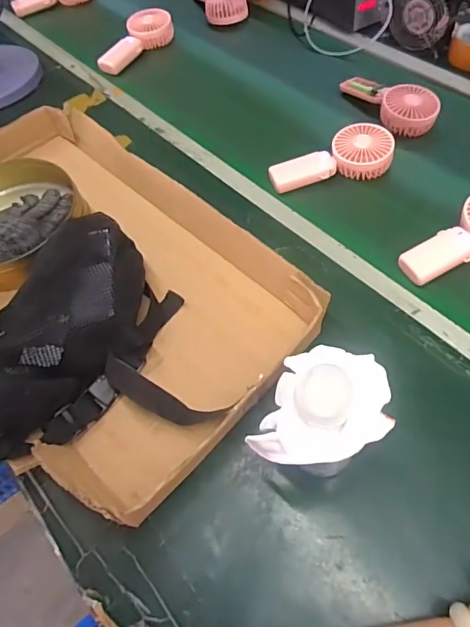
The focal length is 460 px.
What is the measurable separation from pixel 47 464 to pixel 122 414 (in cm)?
8.4

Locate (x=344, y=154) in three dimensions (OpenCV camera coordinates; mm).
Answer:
(160, -232, 633)

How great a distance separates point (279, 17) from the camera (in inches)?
35.56

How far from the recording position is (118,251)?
54.6 cm

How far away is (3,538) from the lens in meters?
1.081

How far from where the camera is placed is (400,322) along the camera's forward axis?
0.509 metres

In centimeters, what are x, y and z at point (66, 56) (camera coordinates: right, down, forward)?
(-33.0, -51.3, 89.0)

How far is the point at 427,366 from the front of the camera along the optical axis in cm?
47.9

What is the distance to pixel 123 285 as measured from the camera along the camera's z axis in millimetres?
529

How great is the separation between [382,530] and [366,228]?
365mm

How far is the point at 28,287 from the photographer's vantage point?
50.2cm

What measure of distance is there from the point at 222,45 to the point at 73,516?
0.847m

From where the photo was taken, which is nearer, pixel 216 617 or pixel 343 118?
pixel 216 617

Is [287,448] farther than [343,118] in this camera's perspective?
No

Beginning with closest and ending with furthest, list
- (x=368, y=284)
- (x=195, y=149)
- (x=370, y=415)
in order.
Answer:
(x=370, y=415)
(x=368, y=284)
(x=195, y=149)

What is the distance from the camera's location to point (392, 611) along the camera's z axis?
1.297 feet

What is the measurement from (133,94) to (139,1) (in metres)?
0.380

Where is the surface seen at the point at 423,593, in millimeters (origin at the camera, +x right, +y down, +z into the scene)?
(157, 227, 398)

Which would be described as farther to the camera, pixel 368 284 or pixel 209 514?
pixel 368 284

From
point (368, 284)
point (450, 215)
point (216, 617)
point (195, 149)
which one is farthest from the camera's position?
point (195, 149)

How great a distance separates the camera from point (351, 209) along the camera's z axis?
63.2 centimetres

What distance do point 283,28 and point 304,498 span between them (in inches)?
34.51

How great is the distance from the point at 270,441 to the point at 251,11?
0.923 meters
